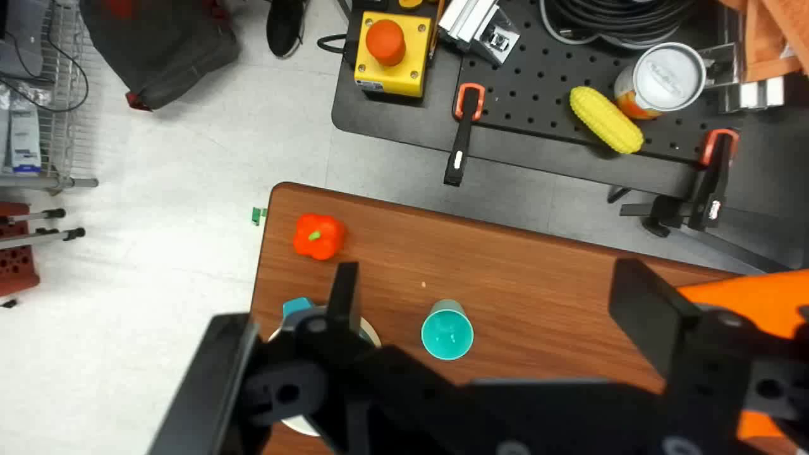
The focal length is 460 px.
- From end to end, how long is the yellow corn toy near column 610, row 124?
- 9.5 centimeters
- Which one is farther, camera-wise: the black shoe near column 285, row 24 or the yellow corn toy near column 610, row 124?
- the black shoe
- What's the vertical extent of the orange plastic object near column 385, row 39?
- 3.4 centimeters
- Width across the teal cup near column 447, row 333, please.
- 5.0 centimeters
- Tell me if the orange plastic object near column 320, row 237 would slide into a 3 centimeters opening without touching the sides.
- no
